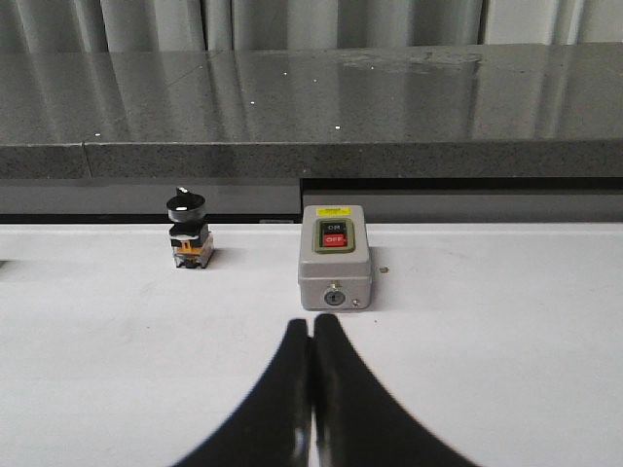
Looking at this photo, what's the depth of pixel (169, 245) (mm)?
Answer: 497
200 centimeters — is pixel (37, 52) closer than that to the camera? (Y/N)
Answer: Y.
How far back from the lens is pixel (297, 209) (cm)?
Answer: 53.3
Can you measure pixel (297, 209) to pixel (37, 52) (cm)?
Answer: 88.7
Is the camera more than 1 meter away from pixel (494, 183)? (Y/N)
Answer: N.
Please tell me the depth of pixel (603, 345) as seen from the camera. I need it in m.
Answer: 0.349
